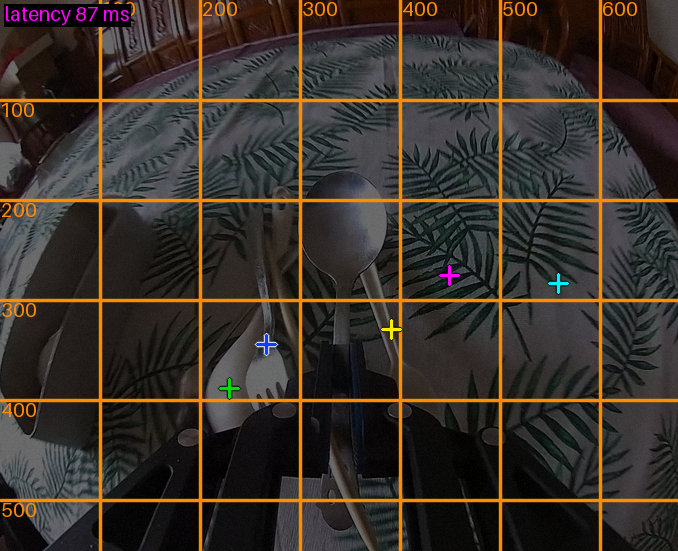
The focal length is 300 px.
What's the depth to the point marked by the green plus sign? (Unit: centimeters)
roughly 13.5 centimetres
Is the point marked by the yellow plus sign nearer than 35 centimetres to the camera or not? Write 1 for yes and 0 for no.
1
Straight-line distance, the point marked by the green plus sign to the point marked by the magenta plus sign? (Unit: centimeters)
roughly 13.7 centimetres
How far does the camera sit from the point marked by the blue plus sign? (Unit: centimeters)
roughly 14.8 centimetres
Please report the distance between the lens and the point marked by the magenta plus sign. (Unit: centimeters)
roughly 17.3 centimetres
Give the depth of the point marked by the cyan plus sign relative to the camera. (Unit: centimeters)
roughly 15.6 centimetres
